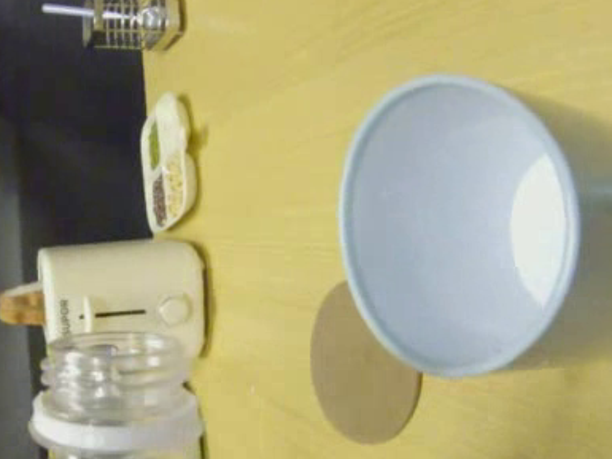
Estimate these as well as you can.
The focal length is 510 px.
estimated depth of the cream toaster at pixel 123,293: 421 mm
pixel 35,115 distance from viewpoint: 678 mm
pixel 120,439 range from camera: 83 mm
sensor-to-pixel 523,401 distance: 189 mm
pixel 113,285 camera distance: 419 mm
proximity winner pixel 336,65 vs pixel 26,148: pixel 336,65
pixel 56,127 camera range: 691 mm
